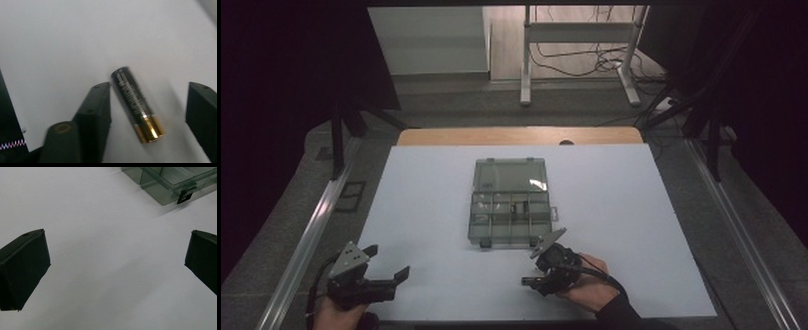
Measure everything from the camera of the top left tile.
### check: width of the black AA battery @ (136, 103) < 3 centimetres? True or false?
true

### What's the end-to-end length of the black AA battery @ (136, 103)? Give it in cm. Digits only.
5.0

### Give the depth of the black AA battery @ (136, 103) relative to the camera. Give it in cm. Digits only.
11.1

